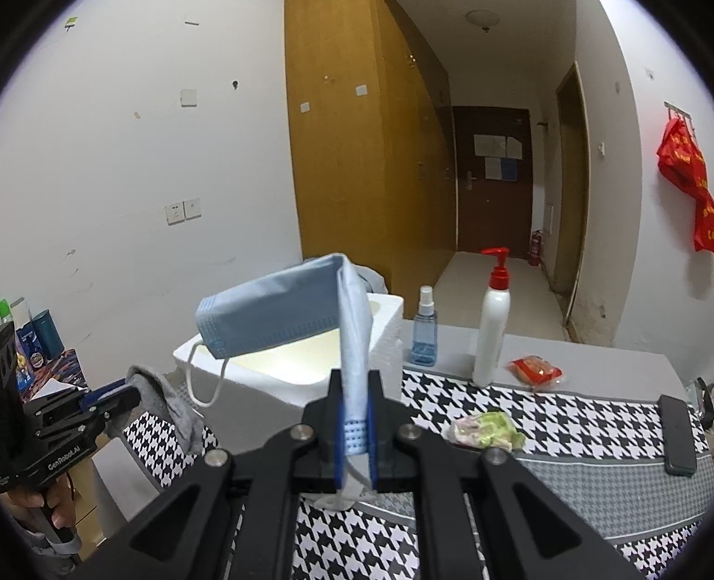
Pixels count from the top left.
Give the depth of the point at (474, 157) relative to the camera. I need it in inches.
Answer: roughly 125.9 inches
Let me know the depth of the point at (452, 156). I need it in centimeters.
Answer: roughly 313.3 centimeters
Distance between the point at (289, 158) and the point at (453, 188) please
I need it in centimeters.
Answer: roughly 247.1 centimeters
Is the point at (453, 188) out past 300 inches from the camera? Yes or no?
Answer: no
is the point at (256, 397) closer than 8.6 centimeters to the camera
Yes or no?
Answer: no
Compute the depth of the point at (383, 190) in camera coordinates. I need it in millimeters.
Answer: roughly 1375 millimeters
